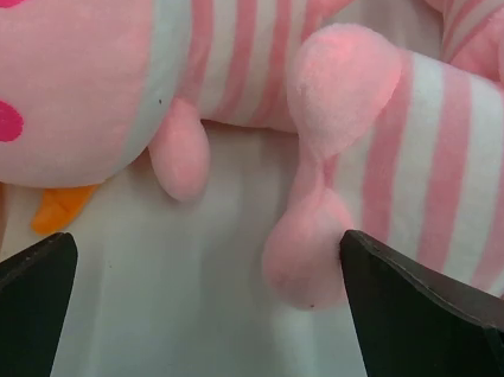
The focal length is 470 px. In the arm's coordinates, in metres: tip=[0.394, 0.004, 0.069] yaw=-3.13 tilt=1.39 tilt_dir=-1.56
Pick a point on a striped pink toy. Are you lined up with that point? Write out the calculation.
Striped pink toy: at (422, 157)
Going straight down, the gripper lands at: (208, 292)
Gap right in the image ≈ 0.068 m
Gap up in the image ≈ 0.022 m
Image right, in the arm's axes = (cos(yaw), sin(yaw)) = (cos(-3.13), sin(-3.13)) = (-1.000, -0.012)
Image up, in the arm's axes = (-sin(yaw), cos(yaw)) = (0.012, -1.000)
Move = gap right · image right + gap up · image up = 0.068 · (-1.000, -0.012) + 0.022 · (0.012, -1.000) = (-0.068, -0.023) m
New position = tip + move = (0.394, 0.004) + (-0.068, -0.023) = (0.326, -0.019) m
Length of the move = √((-0.068)² + (-0.023)²) = 0.072 m
Lined up (within 0.02 m)? 0.072 ≥ 0.02, so no
